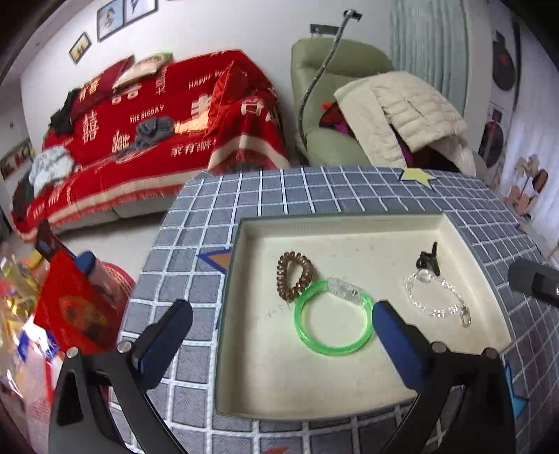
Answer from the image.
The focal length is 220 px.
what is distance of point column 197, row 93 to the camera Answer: 112.8 centimeters
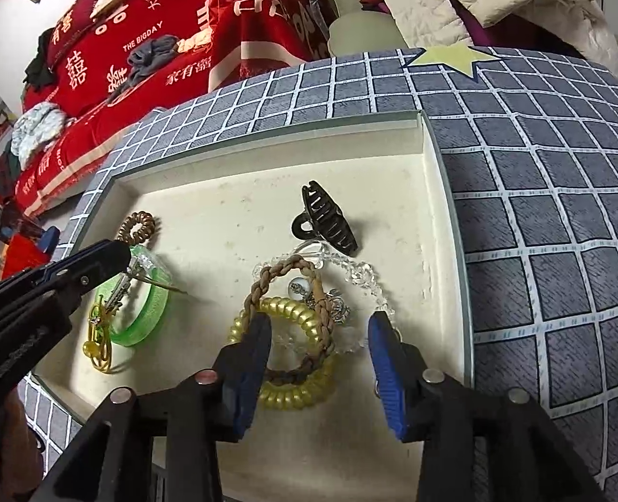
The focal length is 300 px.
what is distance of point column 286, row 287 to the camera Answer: 16.1 centimeters
